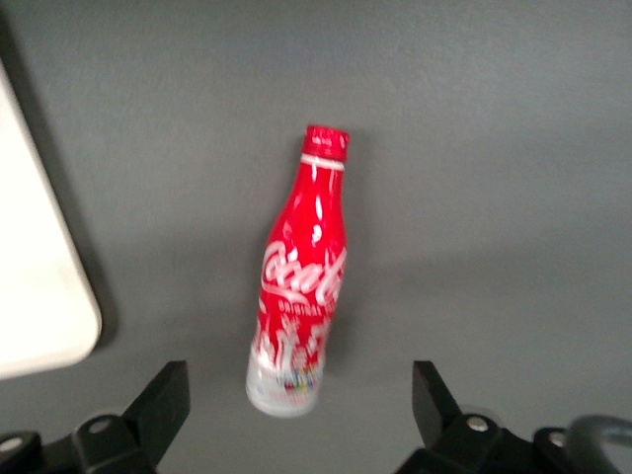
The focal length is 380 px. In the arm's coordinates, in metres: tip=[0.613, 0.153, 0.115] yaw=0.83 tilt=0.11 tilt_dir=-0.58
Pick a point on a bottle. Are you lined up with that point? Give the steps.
Bottle: pixel (306, 251)
Going straight down, the gripper lands at: (301, 303)
Offset right in the picture: about 0.003 m
Offset up in the picture: about 0.030 m
Picture right, in the arm's axes = (cos(yaw), sin(yaw)) = (cos(0.83), sin(0.83)) = (0.675, 0.738)
Picture up, in the arm's axes = (-sin(yaw), cos(yaw)) = (-0.738, 0.675)
Move = offset right * picture right + offset up * picture up = 0.003 * (0.675, 0.738) + 0.030 * (-0.738, 0.675) = (-0.020, 0.022) m
New position = tip + move = (0.613, 0.153) + (-0.020, 0.022) = (0.593, 0.175) m
Distance to move = sqrt((-0.020)^2 + 0.022^2) = 0.030 m
Lined up (within 0.02 m)? 0.030 >= 0.02, so no
